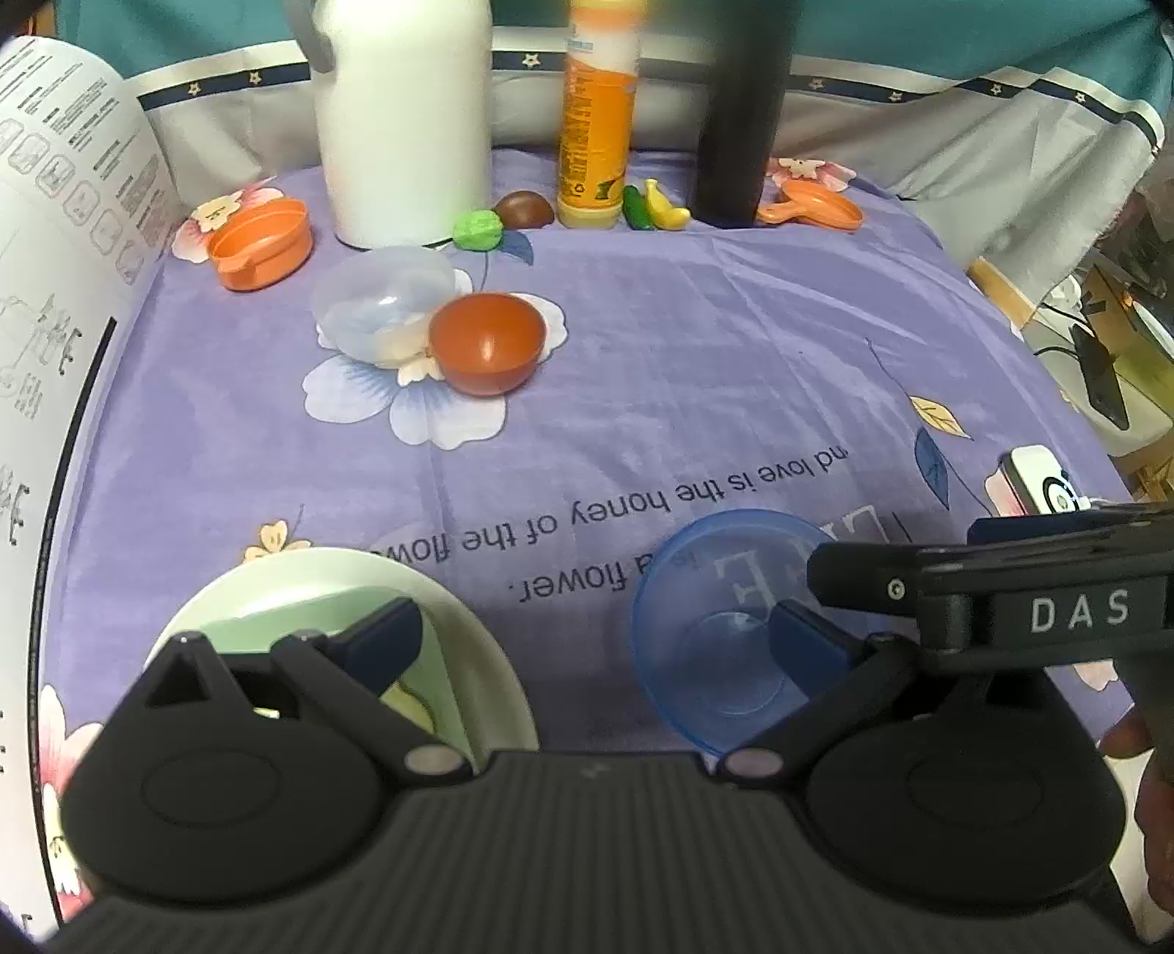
I need the width of the orange bowl at (489, 341). Give it in inches. -> 2.4 in
Estimate the distance that separates the white plate at (470, 624) and the orange bowl at (489, 341). Give it in inches. -> 6.1 in
Estimate depth: the white plate at (470, 624). Give it in inches. -> 8.0 in
